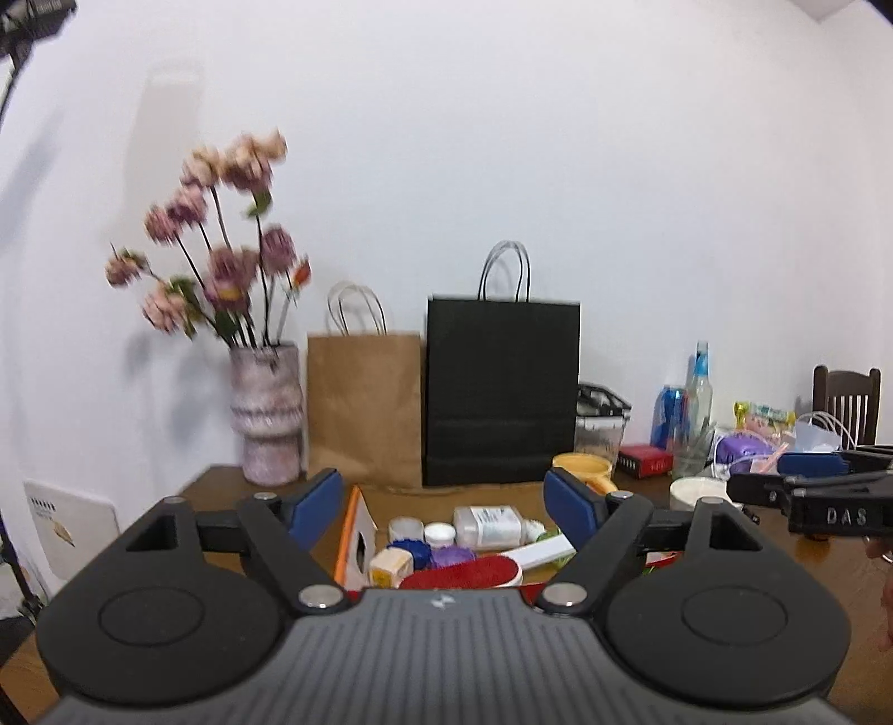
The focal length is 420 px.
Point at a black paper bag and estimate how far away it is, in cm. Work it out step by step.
Pixel: (503, 363)
Opposite edges: (426, 363), (578, 366)
Span in pixels = sqrt((578 - 426)**2 + (366 - 363)**2) = 152 px
True span ~ 25.7 cm
Distance from the camera = focal length * true span / span in pixels = 420 * 25.7 / 152 = 71.0 cm
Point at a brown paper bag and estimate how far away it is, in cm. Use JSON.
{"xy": [364, 381], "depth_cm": 71.3}
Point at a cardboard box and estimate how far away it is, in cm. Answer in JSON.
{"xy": [373, 507], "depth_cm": 53.6}
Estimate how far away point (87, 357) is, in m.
0.711
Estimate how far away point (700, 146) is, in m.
0.762
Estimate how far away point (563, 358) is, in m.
0.683
